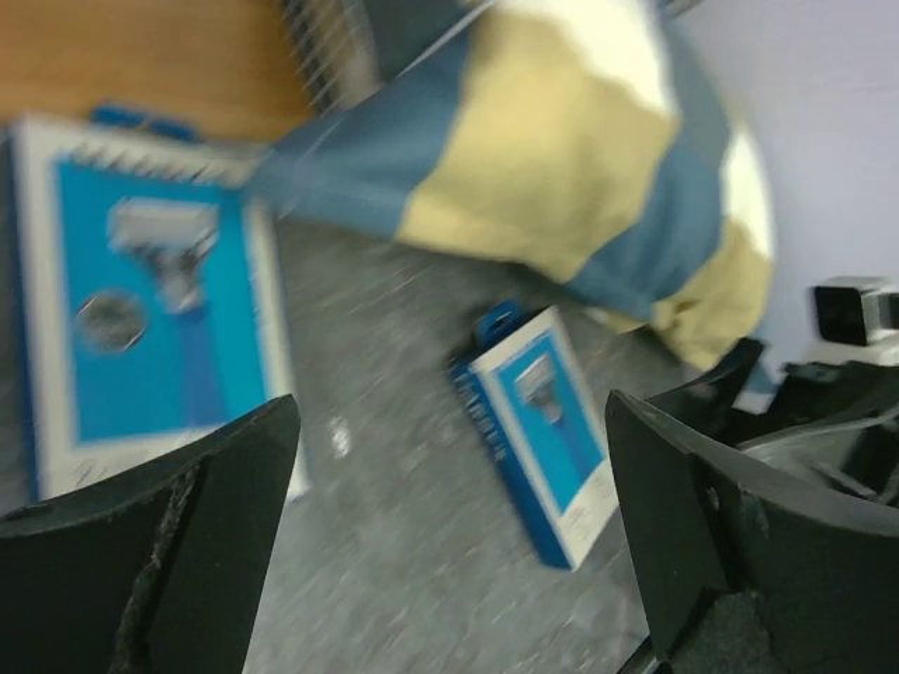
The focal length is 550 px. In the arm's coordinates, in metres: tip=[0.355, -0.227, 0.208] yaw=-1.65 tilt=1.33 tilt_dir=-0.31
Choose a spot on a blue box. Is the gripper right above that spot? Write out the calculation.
Blue box: at (516, 378)
Spot straight below the gripper: (195, 473)
Error right in the picture ≈ 0.221 m
Error up in the picture ≈ 0.089 m
Picture right, in the arm's axes = (cos(yaw), sin(yaw)) = (cos(-1.65), sin(-1.65)) = (-0.079, -0.997)
Picture up, in the arm's axes = (-sin(yaw), cos(yaw)) = (0.997, -0.079)
Move = error right * picture right + error up * picture up = 0.221 * (-0.079, -0.997) + 0.089 * (0.997, -0.079) = (0.071, -0.227) m
Target = tip + move = (0.355, -0.227) + (0.071, -0.227) = (0.426, -0.454) m
Distance to move = sqrt(0.071^2 + (-0.227)^2) = 0.238 m
Lined up (within 0.02 m)? 0.238 >= 0.02, so no
